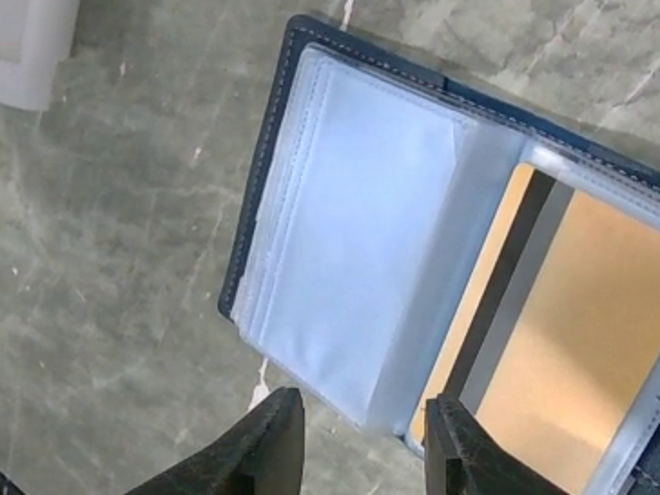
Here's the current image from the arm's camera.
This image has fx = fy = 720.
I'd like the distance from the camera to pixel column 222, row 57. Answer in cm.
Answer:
about 24.3 cm
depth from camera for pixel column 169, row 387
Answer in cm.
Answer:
about 28.5 cm
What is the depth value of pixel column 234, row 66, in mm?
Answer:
about 241 mm
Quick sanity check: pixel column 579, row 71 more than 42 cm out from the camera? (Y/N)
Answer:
N
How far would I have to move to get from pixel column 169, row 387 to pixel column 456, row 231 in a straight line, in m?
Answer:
about 0.150 m
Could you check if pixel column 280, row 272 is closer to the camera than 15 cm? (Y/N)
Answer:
N
